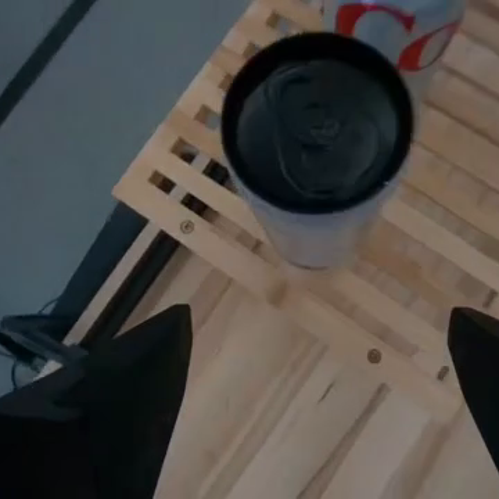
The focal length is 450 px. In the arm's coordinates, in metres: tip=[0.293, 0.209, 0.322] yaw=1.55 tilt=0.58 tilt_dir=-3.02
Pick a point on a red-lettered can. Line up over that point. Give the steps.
Red-lettered can: pixel (406, 27)
Spot straight below the gripper: (335, 346)
Error right in the image: about 0.033 m
Error up in the image: about 0.124 m
Image right, in the arm's axes = (cos(yaw), sin(yaw)) = (cos(1.55), sin(1.55)) = (0.021, 1.000)
Image up, in the arm's axes = (-sin(yaw), cos(yaw)) = (-1.000, 0.021)
Move = error right * image right + error up * image up = 0.033 * (0.021, 1.000) + 0.124 * (-1.000, 0.021) = (-0.123, 0.036) m
New position = tip + move = (0.293, 0.209) + (-0.123, 0.036) = (0.170, 0.245) m
Length of the move = sqrt((-0.123)^2 + 0.036^2) = 0.128 m
Lined up to begin with (within 0.02 m)? 0.128 >= 0.02, so no
